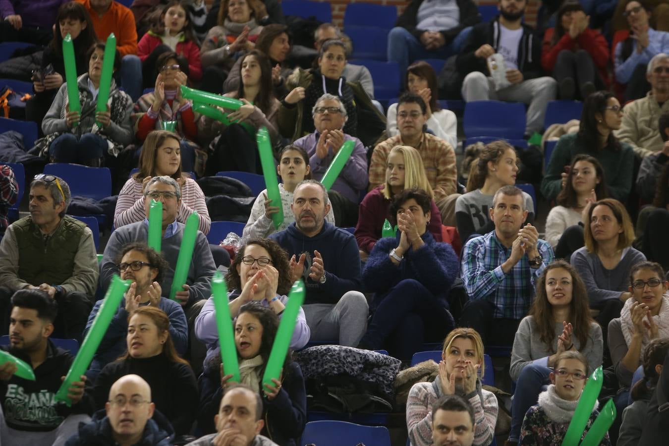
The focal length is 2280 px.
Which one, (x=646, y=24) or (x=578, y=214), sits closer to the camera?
(x=578, y=214)

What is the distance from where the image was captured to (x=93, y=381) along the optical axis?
29.7 ft

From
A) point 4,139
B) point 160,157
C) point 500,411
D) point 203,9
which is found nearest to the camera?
point 500,411

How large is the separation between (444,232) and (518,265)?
0.99 metres

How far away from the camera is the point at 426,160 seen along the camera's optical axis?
12969 millimetres

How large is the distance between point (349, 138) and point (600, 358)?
12.1ft

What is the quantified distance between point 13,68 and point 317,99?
8.13 feet

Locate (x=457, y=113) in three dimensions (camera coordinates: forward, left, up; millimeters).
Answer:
(16594, -894, 797)

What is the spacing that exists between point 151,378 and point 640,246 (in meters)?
3.90

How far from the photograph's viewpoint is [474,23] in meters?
17.1

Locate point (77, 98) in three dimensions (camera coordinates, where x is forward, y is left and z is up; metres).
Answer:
(12.79, 1.44, 0.70)

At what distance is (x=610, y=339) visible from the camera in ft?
32.9

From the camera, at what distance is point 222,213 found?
1238cm

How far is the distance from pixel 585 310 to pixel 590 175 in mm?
2249

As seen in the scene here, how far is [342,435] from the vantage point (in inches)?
346

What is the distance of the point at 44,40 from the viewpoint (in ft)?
52.6

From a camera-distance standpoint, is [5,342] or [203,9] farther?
[203,9]

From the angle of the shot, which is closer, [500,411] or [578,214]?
[500,411]

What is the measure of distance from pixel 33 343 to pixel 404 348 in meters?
2.21

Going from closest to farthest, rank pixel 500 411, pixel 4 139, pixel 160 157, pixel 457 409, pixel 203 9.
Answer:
pixel 457 409 → pixel 500 411 → pixel 160 157 → pixel 4 139 → pixel 203 9

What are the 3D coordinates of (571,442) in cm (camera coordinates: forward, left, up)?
(846, -88, -82)

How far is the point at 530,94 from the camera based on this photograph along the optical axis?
1574 centimetres

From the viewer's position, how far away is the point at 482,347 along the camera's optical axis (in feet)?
29.7
